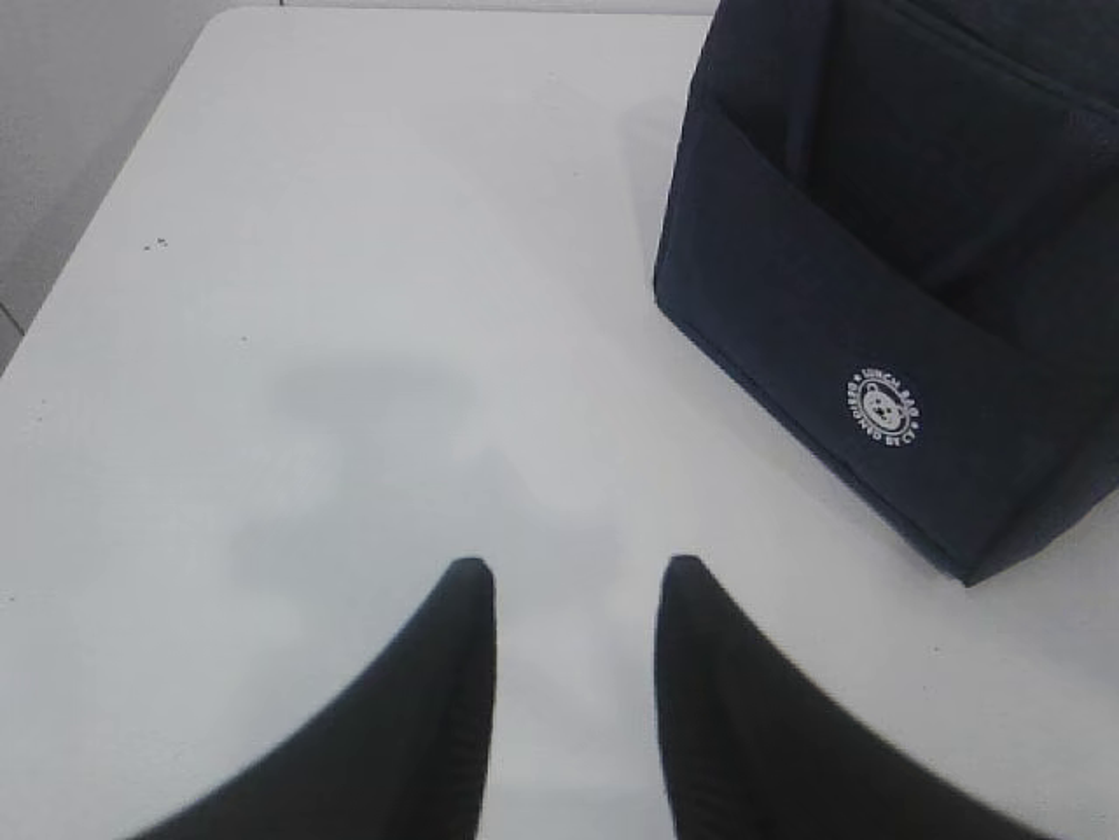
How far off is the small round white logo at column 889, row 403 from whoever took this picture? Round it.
24 cm
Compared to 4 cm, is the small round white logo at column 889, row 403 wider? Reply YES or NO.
NO
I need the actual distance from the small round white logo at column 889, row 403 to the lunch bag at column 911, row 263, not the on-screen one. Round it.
4 cm
